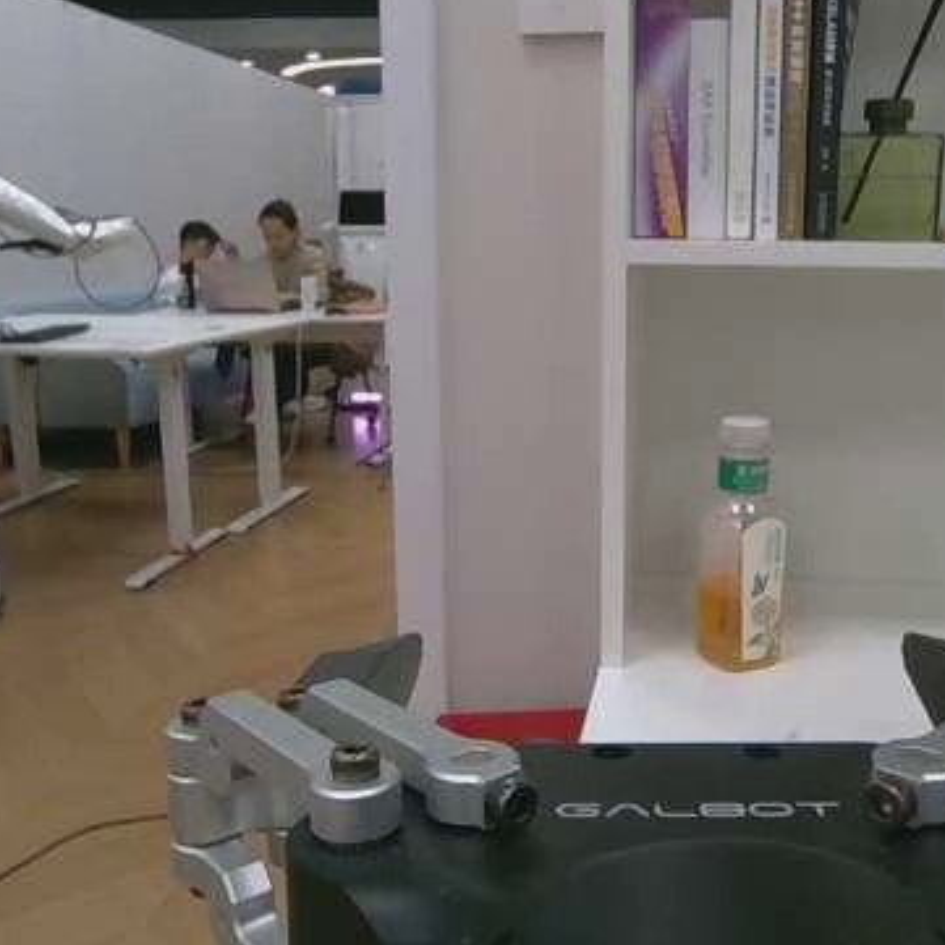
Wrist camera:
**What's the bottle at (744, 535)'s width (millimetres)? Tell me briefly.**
Close to 69 mm.

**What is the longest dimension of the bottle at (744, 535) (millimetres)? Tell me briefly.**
I'd put the bottle at (744, 535) at 206 mm.

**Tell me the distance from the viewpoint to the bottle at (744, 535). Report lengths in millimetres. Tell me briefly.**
811 mm or so.

